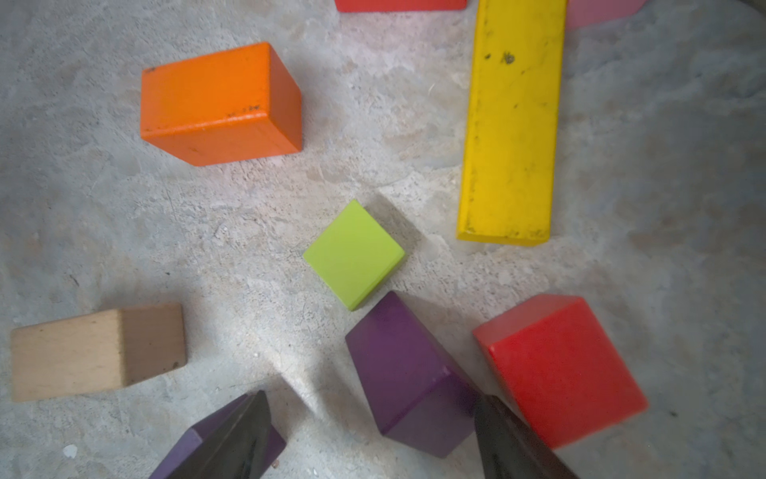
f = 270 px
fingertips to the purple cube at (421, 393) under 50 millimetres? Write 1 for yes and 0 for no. 1
